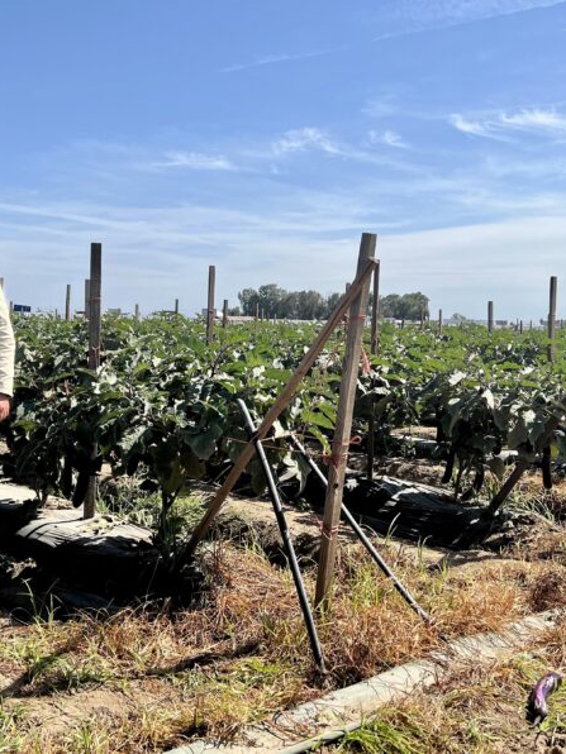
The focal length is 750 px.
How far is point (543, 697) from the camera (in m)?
2.580
